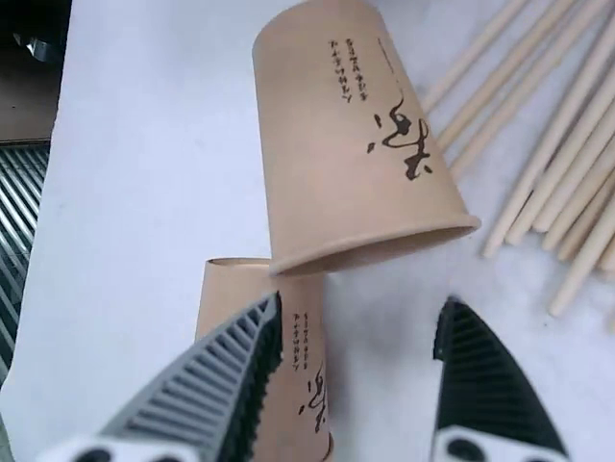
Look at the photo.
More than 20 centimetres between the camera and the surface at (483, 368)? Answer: No
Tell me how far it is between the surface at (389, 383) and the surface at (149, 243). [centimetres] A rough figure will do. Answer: I'd say 19 centimetres.
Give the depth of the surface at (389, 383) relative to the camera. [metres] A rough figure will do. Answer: Its depth is about 0.20 metres.
